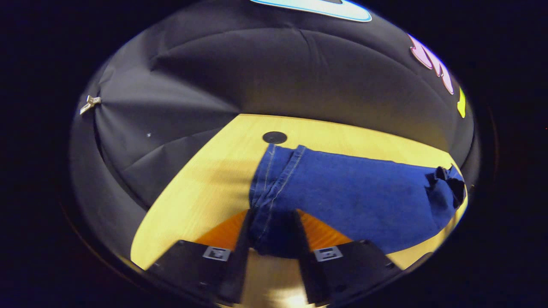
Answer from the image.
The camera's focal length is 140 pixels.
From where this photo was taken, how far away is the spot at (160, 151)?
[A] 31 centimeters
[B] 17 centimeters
A
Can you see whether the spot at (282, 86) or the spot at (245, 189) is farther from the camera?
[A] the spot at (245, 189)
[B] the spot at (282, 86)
B
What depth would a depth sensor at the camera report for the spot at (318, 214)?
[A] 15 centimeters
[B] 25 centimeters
A
